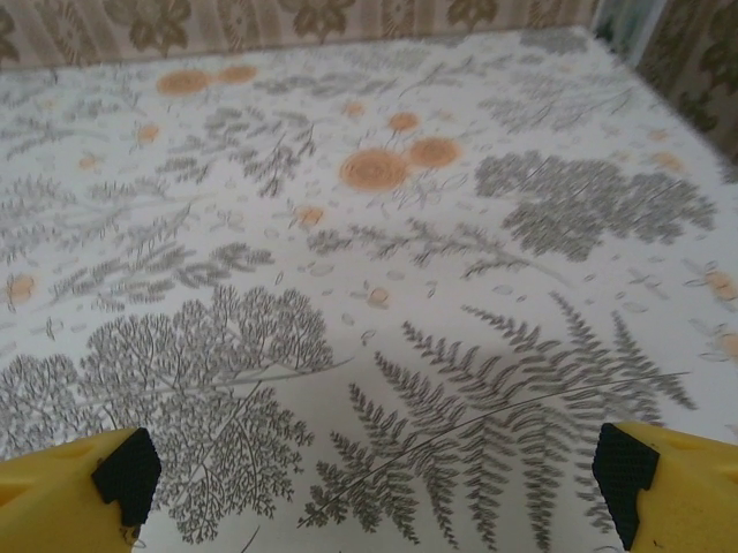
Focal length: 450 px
<question>Where along the depth axis is point <128, 486>, counting from the camera?
[A] 173 mm
[B] 83 mm</question>
<answer>B</answer>
<question>I'm trying to figure out how much farther back point <19, 116> is than point <572, 484>. Any idea?
[A] 277 mm
[B] 154 mm</question>
<answer>B</answer>
<question>How much extra distance from the camera does point <238, 142> have compared with point <246, 296>?
[A] 40 mm
[B] 78 mm</question>
<answer>B</answer>
